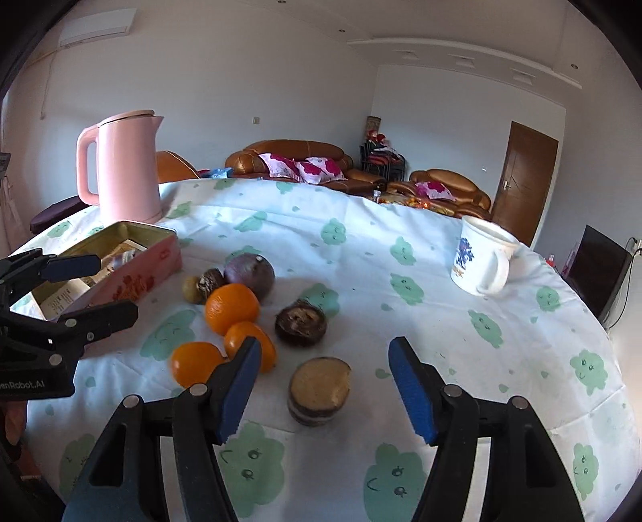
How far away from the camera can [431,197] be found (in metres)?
2.983

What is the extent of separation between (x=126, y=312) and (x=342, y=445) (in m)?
0.156

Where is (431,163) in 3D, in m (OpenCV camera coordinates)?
(1.843, -1.941, 3.636)

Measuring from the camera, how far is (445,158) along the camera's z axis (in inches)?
135.90

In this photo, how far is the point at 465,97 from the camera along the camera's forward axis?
109.45 inches

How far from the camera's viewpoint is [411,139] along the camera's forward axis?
145.11 inches

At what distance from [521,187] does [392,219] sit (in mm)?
4111

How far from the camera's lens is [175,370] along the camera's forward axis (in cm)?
13.8

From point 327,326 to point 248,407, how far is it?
10.8 centimetres

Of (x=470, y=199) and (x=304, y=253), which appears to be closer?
(x=304, y=253)

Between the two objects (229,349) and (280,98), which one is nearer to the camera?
(229,349)

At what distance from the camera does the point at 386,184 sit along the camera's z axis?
348.2 centimetres

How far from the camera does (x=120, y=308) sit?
10.4 centimetres

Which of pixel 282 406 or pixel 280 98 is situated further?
pixel 280 98

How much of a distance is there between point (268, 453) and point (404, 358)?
0.104 m

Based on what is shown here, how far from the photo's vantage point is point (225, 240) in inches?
14.13

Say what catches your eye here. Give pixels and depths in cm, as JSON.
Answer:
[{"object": "cut brown tuber", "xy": [318, 389], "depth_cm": 13.2}, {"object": "cloth-covered desk", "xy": [361, 248], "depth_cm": 39.1}, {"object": "purple onion", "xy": [249, 275], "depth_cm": 21.8}, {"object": "pink kettle", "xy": [126, 167], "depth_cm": 29.8}]

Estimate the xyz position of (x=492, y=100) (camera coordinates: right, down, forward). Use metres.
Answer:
(2.748, -2.861, 2.516)
